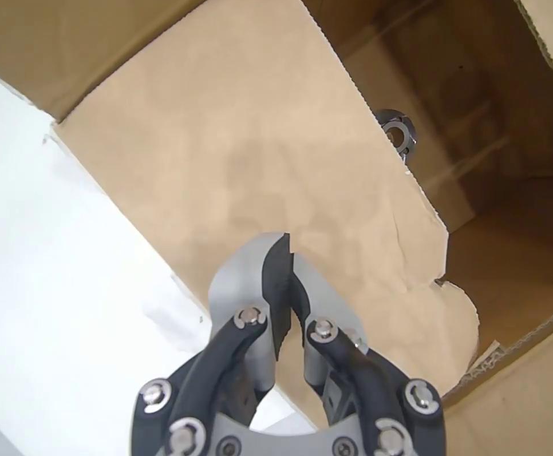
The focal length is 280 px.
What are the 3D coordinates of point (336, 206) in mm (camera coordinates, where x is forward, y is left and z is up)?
(135, -30, 11)

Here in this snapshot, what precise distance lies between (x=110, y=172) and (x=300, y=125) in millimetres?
89

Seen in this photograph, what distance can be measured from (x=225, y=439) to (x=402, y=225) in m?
0.120

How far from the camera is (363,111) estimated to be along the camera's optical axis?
0.133 metres

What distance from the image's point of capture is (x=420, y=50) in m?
0.270

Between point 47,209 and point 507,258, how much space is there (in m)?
0.425

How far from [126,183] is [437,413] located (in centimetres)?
14.5

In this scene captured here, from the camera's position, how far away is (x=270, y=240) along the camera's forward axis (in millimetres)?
120

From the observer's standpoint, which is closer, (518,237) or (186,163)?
(186,163)

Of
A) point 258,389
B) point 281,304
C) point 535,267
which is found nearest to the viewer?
point 258,389

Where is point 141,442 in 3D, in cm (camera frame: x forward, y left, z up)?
(5.9, 3.3, -5.1)

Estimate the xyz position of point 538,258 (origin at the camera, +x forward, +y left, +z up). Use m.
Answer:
(0.177, -0.186, -0.021)

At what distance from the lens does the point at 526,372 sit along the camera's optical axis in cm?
13.0

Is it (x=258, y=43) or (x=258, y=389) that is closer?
(x=258, y=389)

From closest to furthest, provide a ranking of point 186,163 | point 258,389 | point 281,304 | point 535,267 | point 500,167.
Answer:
point 258,389
point 281,304
point 186,163
point 535,267
point 500,167

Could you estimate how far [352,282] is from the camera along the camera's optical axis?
0.135 meters

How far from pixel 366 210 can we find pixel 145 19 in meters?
0.128

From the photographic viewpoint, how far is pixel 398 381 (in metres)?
0.073

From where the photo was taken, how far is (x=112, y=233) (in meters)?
0.286

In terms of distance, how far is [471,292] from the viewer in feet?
0.627

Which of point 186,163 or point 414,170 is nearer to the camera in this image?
point 186,163

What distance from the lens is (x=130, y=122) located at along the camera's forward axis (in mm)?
128

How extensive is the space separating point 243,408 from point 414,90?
1.016ft
